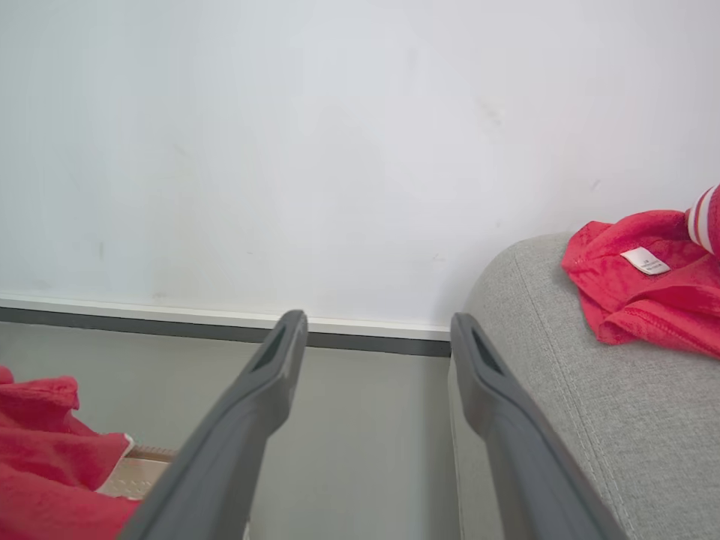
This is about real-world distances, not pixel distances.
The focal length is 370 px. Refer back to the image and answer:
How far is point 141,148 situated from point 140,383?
15.85 inches

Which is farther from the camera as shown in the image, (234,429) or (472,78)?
(472,78)

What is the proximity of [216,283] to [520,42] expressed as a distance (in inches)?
23.19

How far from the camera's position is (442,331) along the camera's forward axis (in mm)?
652

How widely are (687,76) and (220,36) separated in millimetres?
568

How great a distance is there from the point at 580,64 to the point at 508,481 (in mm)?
516

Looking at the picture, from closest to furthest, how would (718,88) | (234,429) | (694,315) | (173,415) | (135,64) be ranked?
(234,429) < (694,315) < (718,88) < (135,64) < (173,415)

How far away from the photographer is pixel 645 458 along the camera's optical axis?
0.173 meters

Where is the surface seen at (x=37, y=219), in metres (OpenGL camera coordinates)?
(-0.565, 0.088, -0.657)

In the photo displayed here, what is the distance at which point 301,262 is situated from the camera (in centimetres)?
62.8

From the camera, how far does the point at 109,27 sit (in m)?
0.484

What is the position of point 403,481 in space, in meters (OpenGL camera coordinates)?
(0.061, -0.303, -0.495)

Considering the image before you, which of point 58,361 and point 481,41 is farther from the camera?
point 58,361

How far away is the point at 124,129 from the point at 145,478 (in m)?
0.471

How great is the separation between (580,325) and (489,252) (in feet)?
1.034

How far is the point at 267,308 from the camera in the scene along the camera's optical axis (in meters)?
0.693

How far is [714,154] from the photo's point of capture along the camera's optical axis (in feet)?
1.458

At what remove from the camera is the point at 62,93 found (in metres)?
0.536

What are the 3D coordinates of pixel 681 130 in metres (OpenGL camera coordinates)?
(0.411, 0.180, -0.439)

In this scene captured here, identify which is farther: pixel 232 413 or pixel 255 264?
pixel 255 264

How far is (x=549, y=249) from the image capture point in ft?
1.197

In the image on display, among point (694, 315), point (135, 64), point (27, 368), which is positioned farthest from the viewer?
point (27, 368)

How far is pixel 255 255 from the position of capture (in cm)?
63.3
